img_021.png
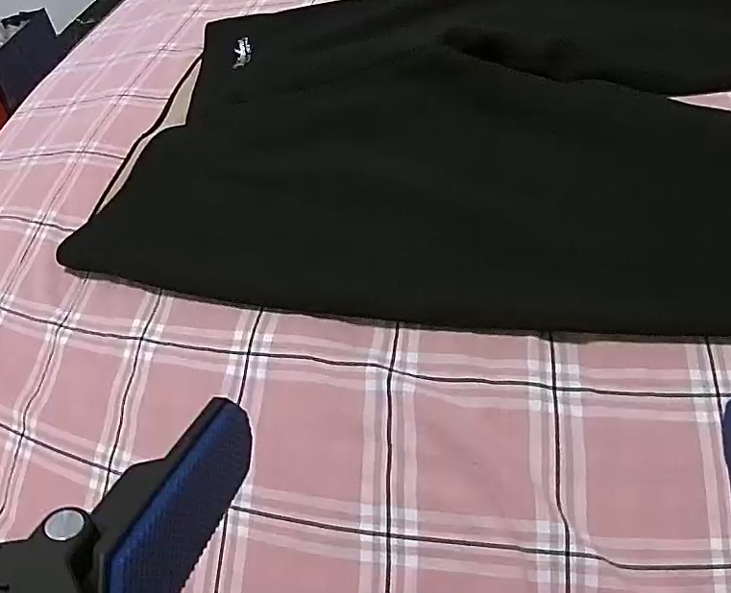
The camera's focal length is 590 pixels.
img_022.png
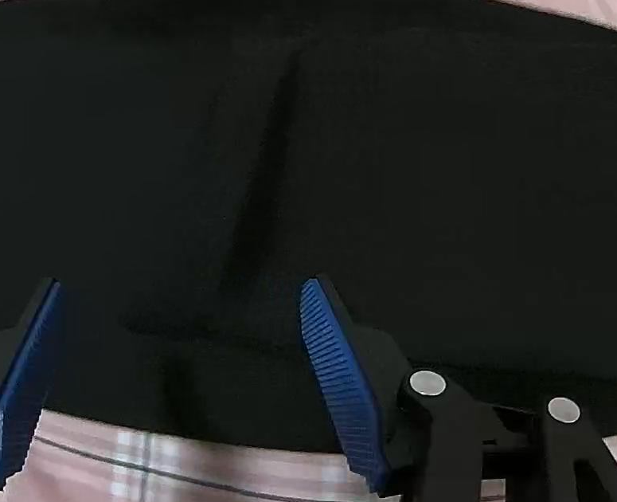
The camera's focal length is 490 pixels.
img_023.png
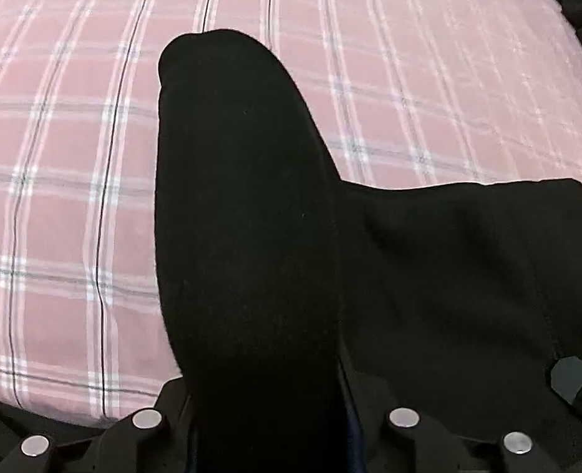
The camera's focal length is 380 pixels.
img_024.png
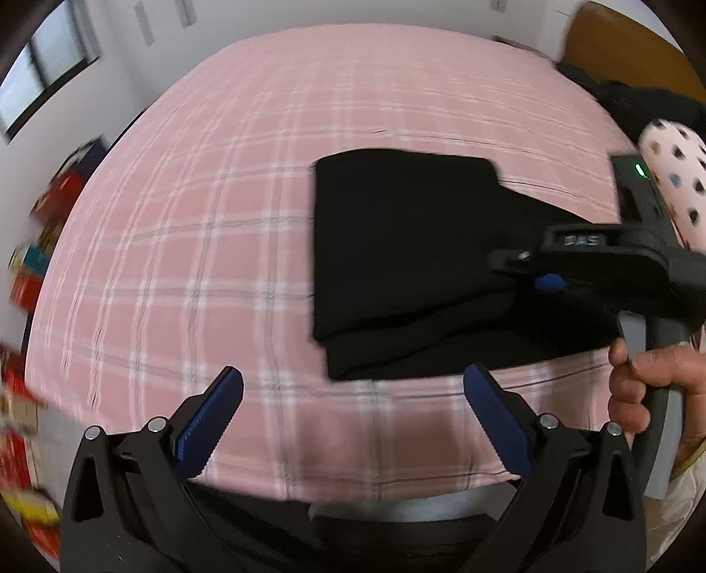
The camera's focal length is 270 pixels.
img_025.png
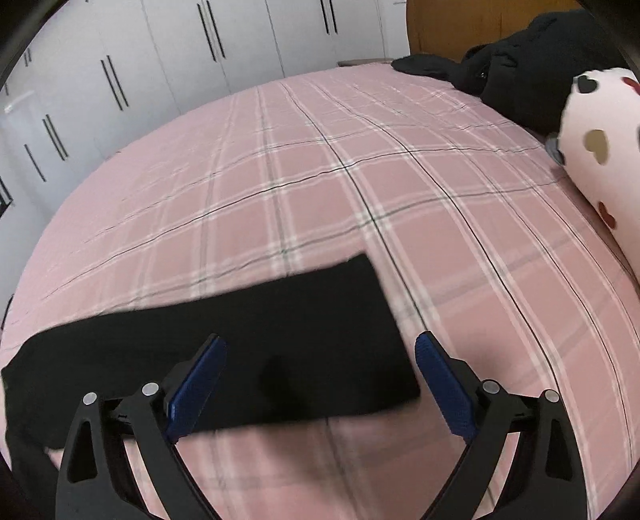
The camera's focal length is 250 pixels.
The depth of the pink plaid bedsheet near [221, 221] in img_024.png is 28.9cm.
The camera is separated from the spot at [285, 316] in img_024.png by 23.7cm.
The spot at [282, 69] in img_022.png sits 20.4cm from the camera.
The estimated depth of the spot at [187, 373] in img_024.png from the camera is 21.5cm.
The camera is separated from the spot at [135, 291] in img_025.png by 20.7cm.
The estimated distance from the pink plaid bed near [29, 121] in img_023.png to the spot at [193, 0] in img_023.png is 25.1cm.
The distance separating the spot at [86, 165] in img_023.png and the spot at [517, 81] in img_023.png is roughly 64.8cm.
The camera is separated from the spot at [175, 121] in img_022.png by 20.9cm.
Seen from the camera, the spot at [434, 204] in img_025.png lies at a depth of 21.5cm.
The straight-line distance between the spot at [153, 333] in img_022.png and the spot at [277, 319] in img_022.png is 4.7cm.
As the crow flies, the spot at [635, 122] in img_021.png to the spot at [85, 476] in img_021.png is 42.0cm.
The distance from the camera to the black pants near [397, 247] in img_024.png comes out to 26.1cm.
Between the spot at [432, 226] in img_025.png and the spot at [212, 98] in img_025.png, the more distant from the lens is the spot at [212, 98] in img_025.png.
